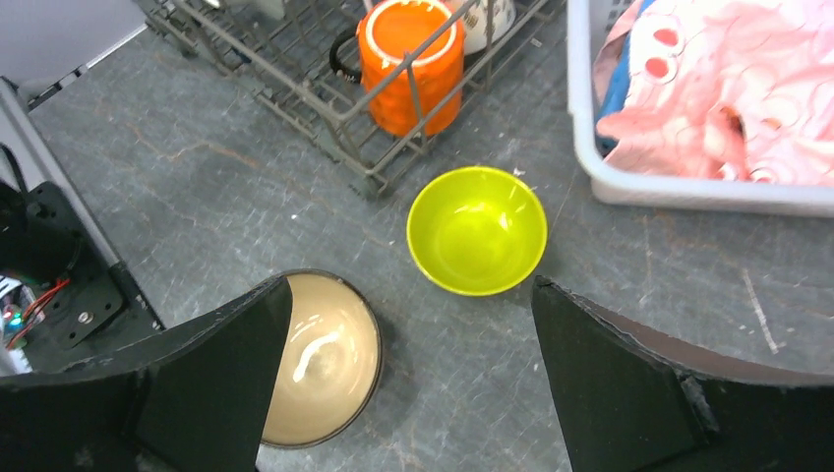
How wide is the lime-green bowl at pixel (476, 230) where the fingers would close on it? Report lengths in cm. 11.4
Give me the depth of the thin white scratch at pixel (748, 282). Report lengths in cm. 35.5
